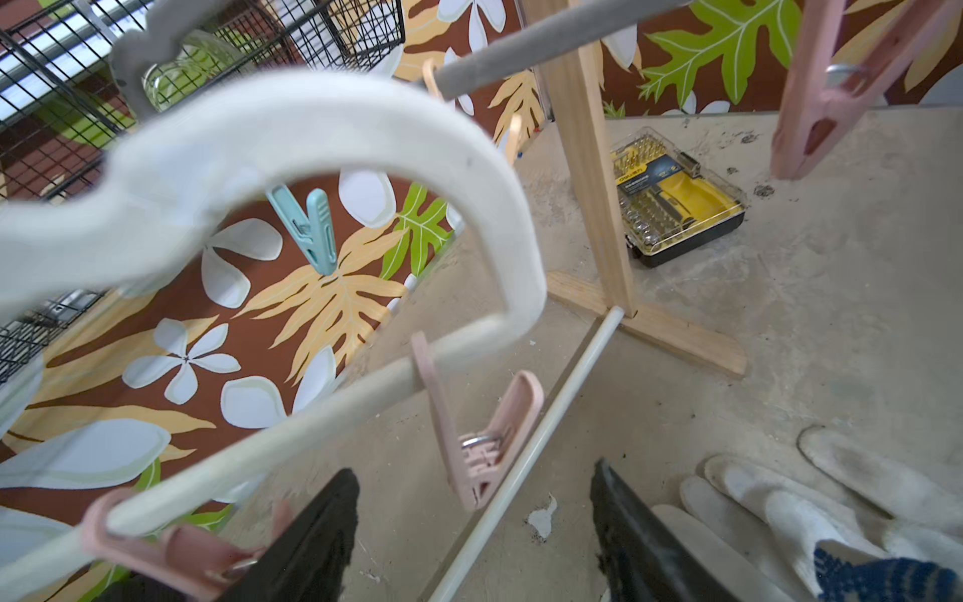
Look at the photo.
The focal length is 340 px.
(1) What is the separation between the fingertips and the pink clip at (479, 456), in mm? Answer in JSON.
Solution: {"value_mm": 16}
